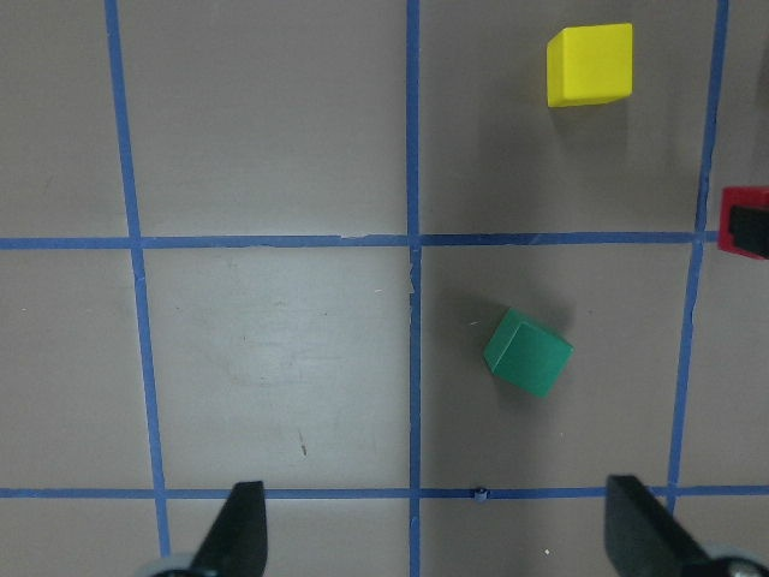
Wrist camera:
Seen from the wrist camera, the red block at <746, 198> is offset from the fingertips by 24.6cm to the right.
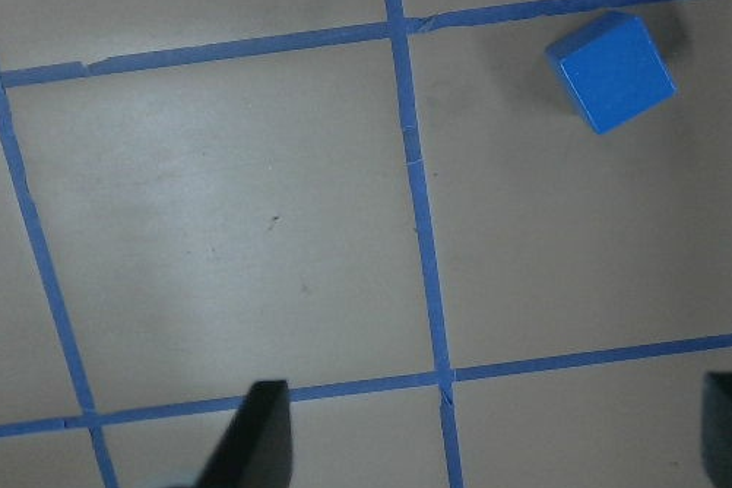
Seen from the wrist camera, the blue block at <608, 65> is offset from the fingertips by 7.7cm to the right.
